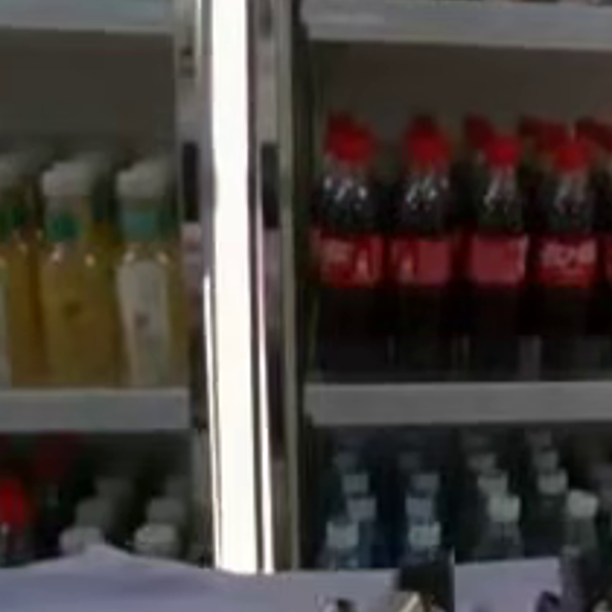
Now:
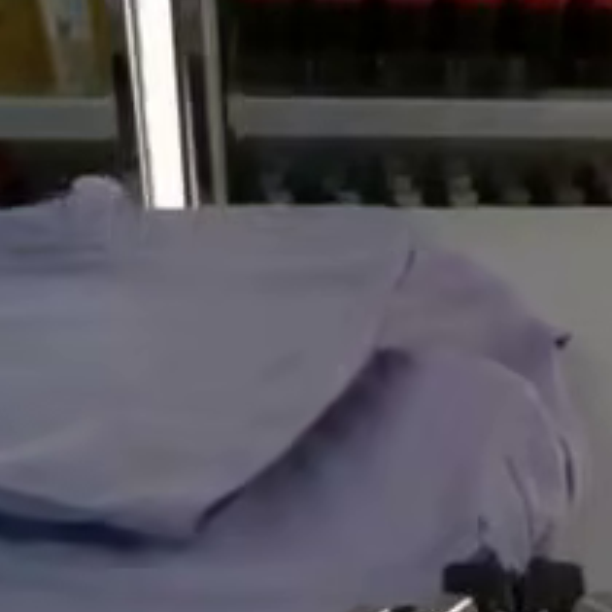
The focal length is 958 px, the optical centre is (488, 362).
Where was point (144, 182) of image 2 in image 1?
[213, 468]
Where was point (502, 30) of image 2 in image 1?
[593, 310]
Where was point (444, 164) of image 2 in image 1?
[528, 439]
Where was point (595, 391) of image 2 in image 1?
out of view
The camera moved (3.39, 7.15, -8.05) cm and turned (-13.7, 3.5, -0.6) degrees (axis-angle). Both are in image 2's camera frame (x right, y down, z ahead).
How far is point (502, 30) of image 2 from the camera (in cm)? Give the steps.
Match in image 1: (593, 310)
Lens distortion: small
Corrected for the turn = (593, 310) rotated by (13.7, -3.5, 0.6) degrees = (539, 74)
Shift in y = 74 − 30 = 44 px
Pixels from centre = 74 − 362 = -288 px
Depth = (focal length × move down − pixels from centre × move ahead) ÷ shift = (958 × 7.15 − (-288) × (-8.05)) ÷ 44 = (6849.7 − 2318.4) ÷ 44 = 4531.3 ÷ 44 = 103.0 cm
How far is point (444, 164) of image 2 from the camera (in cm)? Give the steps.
Match in image 1: (528, 439)
Lens distortion: small
Corrected for the turn = (528, 439) rotated by (13.7, -3.5, 0.6) degrees = (470, 209)
Shift in y = 209 − 164 = 45 px
Pixels from centre = 209 − 362 = -153 px
Depth = (focal length × move down − pixels from centre × move ahead) ÷ shift = (958 × 7.15 − (-153) × (-8.05)) ÷ 45 = (6849.7 − 1231.65) ÷ 45 = 5618.05 ÷ 45 = 124.8 cm
